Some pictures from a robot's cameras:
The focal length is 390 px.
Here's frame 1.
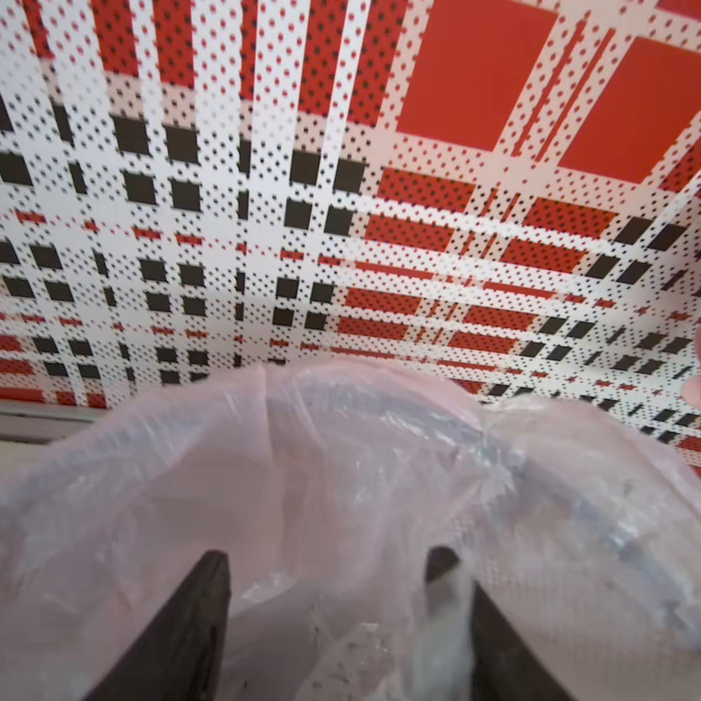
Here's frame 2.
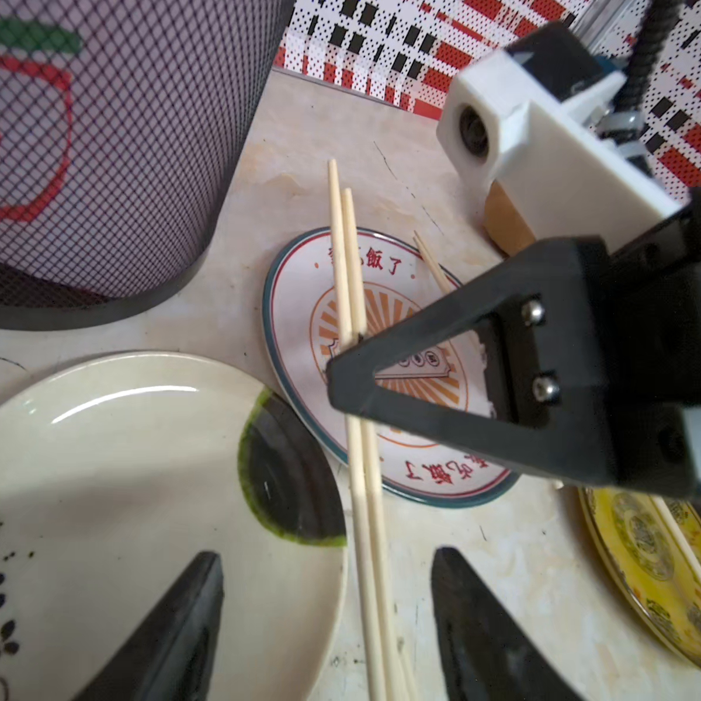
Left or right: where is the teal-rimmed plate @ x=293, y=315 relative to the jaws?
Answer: Left
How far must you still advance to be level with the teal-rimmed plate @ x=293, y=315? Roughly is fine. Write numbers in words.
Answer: Seventeen centimetres
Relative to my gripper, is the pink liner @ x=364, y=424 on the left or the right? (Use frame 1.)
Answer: Right
